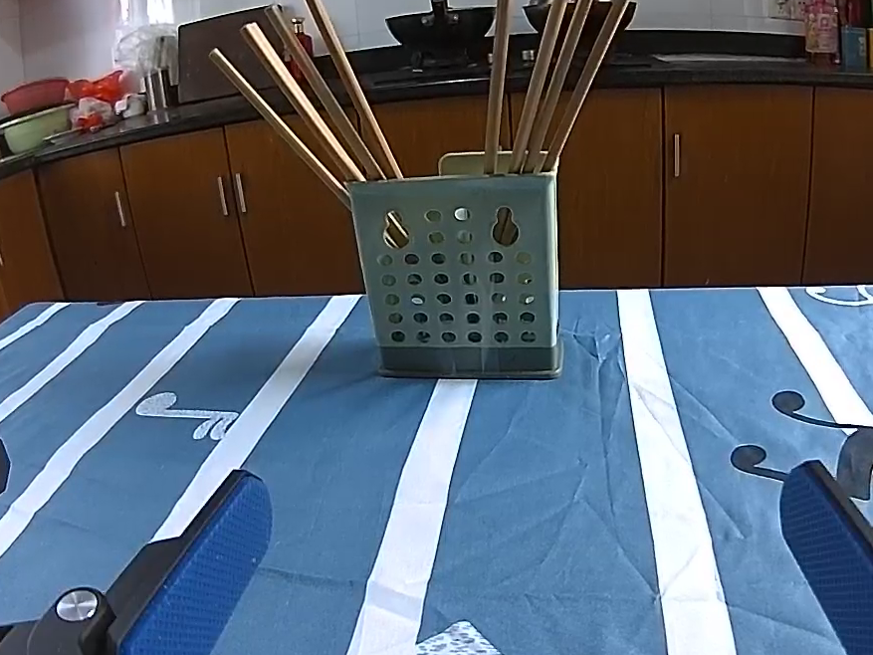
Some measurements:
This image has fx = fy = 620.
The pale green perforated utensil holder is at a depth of 38.3 centimeters.
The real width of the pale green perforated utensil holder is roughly 12.8 centimeters.
